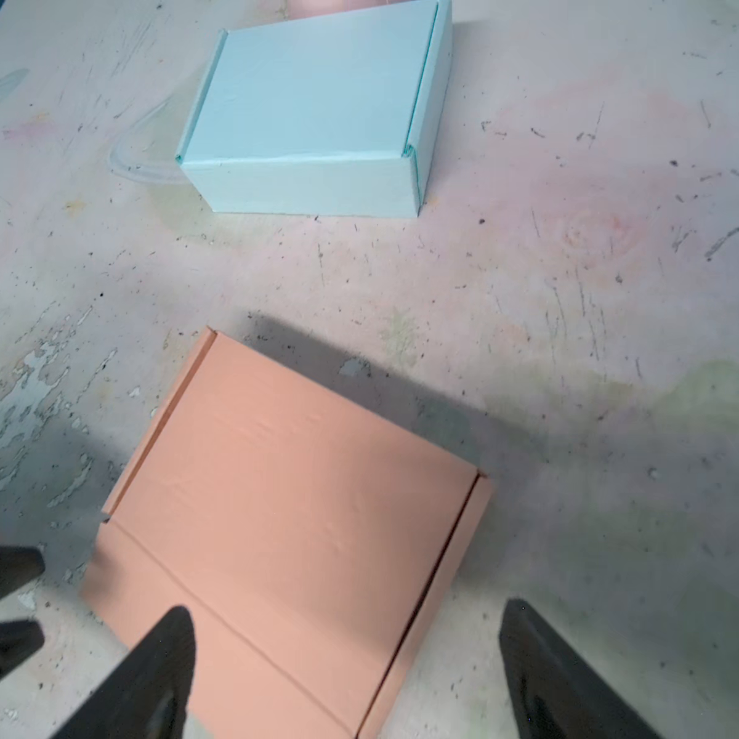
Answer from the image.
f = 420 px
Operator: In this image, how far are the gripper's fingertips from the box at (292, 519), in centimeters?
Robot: approx 8.4 cm
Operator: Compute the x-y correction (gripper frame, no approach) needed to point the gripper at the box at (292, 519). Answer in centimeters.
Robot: left by 1.9 cm; down by 3.8 cm
